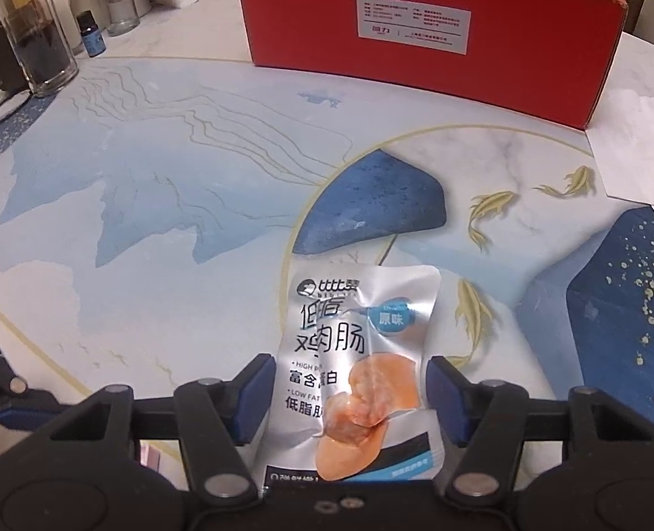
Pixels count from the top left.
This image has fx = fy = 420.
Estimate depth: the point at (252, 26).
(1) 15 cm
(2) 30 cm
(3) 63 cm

(2)

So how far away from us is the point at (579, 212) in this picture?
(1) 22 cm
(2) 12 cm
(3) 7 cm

(1)

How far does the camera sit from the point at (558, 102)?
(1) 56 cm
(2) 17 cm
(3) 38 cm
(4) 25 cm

(4)

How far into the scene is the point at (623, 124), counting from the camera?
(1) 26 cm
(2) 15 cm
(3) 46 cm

(1)

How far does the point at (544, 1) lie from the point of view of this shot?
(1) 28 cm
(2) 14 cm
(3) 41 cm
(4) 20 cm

(4)

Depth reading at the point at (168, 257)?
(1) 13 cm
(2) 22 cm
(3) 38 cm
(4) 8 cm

(2)

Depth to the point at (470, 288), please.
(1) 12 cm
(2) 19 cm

(2)

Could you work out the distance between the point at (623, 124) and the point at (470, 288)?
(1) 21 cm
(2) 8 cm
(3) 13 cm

(1)

